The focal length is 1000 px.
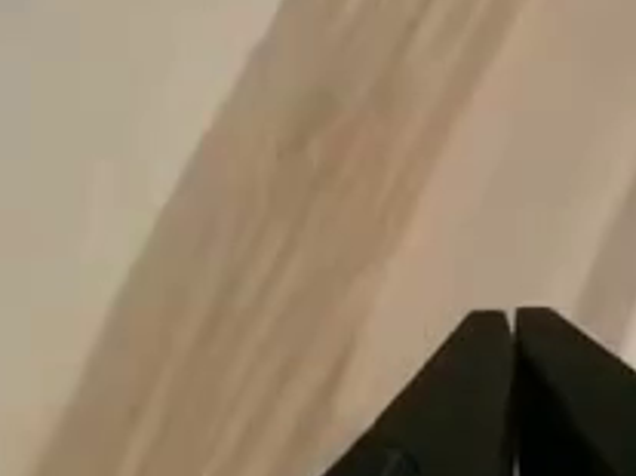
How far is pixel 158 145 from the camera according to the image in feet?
0.646

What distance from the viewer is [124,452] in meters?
0.195

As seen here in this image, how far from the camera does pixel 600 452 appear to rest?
0.234ft

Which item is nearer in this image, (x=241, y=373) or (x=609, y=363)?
(x=609, y=363)

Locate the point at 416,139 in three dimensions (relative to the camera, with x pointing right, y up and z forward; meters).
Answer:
(0.021, 0.021, 0.211)

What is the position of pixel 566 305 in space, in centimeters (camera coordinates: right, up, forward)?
(5.6, -1.5, 22.0)

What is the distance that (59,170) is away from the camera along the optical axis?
0.192m

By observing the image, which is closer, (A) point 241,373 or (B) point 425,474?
(B) point 425,474

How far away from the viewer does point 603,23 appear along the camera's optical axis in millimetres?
224

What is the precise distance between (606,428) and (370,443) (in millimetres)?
18

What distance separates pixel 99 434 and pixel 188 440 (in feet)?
0.054

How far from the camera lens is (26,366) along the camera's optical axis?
7.50 inches

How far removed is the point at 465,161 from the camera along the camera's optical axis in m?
0.214

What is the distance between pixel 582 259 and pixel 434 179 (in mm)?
40

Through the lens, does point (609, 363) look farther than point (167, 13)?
No

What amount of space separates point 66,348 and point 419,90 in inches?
3.45

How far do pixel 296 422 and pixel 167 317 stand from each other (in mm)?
33

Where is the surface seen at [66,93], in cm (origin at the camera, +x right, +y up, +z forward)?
(-4.7, 2.7, 19.3)

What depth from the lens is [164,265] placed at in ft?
0.646

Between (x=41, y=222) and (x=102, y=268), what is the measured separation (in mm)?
14

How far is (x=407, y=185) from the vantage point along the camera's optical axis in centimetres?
21.0
